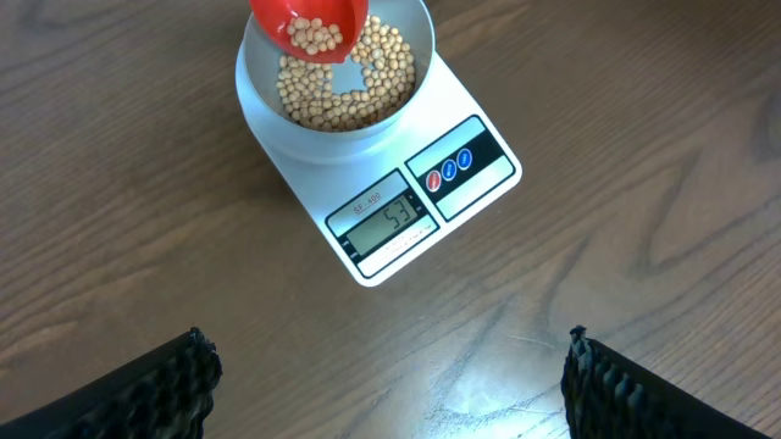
how far do the fingers have to go forward to get to the scale at (392, 184)
Options: 12.3 cm | 34.4 cm | 20.6 cm | 7.3 cm
20.6 cm
Sighting down the gripper, is the scale at (392, 184) within 1 cm of that line?
Options: No | Yes
No
